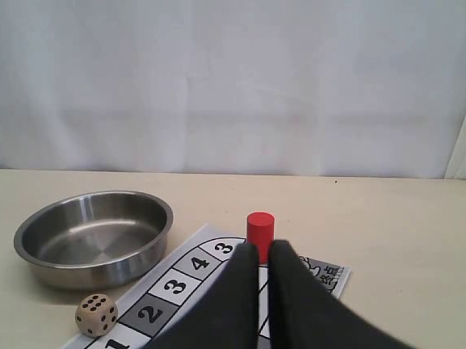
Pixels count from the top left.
Question: Quick check: width of the die (inches)? Use a full sentence.
Answer: The die measures 1.5 inches across.

Question: Now find how far the numbered board at pixel (x=180, y=279) is from the die at pixel (x=96, y=313). (in inches) Use a full sentence.
Answer: The segment joining the die at pixel (x=96, y=313) and the numbered board at pixel (x=180, y=279) has a length of 4.3 inches.

Question: Determine whether the steel bowl or the die is closer to the camera. Use a full sentence.
Answer: In the depth comparison of the steel bowl and the die, the closer one is the die.

Question: Depth of the numbered board from the viewer (inches)? Use a full sentence.
Answer: The numbered board appears at a camera distance of 18.1 inches.

